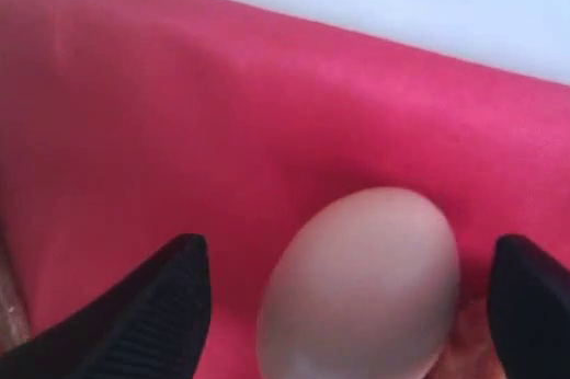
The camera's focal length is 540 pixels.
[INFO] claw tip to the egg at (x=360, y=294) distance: 1.5cm
